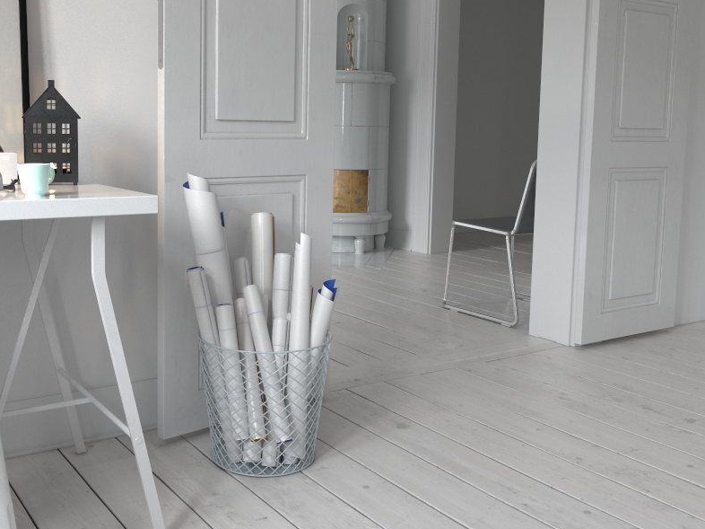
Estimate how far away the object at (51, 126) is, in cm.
193.3
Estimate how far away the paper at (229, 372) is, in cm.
214.9
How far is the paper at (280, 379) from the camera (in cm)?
222.6
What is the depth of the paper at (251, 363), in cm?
219.5
